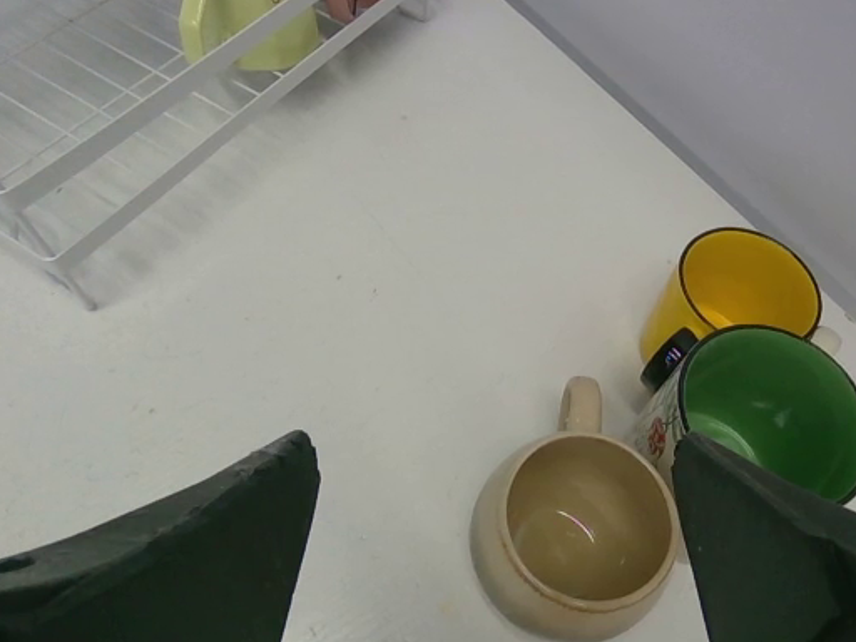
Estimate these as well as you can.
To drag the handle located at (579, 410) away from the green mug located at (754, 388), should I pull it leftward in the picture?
Yes.
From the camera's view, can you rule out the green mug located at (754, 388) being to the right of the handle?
No.
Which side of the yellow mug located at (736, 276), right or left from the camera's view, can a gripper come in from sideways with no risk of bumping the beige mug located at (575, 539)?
Right.
